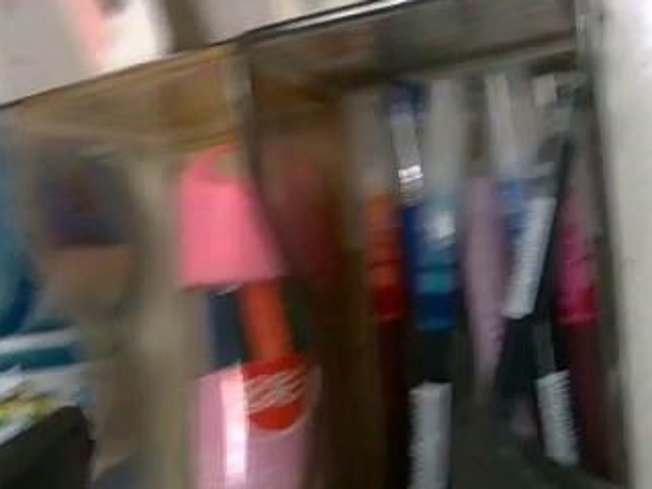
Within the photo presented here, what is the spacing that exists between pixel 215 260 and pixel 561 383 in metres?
0.099

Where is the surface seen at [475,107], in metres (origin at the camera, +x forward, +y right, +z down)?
(0.233, 0.042, -0.038)

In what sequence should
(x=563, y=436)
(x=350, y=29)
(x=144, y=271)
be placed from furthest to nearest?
(x=144, y=271)
(x=563, y=436)
(x=350, y=29)

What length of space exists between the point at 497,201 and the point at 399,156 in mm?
34

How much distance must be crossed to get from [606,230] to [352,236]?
0.072 m

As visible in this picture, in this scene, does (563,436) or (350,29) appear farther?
(563,436)

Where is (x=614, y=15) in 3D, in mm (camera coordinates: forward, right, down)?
(222, 76, -60)

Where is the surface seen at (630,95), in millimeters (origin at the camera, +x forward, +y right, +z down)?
(220, 80, -39)

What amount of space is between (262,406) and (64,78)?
0.166m

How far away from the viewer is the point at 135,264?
277mm

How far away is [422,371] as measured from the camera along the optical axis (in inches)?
8.96

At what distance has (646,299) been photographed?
0.218 meters

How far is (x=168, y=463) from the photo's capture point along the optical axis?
27.1 centimetres

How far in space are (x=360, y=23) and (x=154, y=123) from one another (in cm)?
9.6

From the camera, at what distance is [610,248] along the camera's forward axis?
21.9 cm

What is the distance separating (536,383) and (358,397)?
0.053 meters

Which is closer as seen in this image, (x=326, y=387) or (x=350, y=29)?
(x=350, y=29)

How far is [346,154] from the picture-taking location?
249 mm

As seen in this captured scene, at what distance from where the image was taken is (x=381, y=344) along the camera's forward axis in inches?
9.42

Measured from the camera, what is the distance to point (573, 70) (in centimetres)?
22.1

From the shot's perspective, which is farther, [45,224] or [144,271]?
[144,271]

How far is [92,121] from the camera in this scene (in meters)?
0.243

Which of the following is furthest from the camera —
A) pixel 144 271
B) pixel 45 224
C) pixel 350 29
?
pixel 144 271
